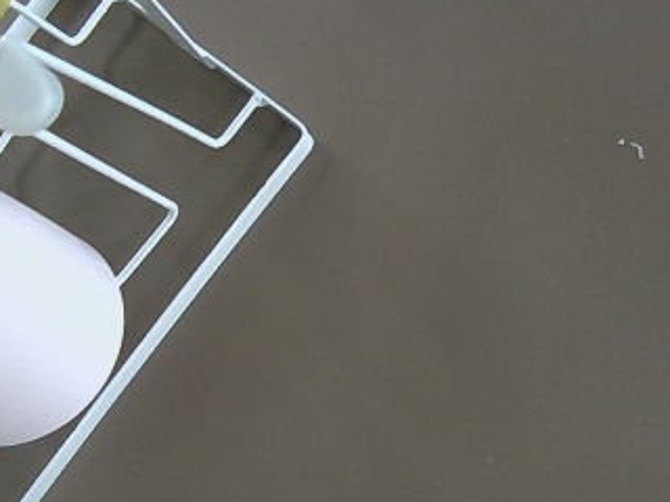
the point at 327,189 distance to camera: 0.39 m
the point at 289,475 distance to camera: 0.38 m
larger camera distance the point at 114,166 or the point at 86,367: the point at 114,166
distance from camera to the point at 350,471: 0.37 m
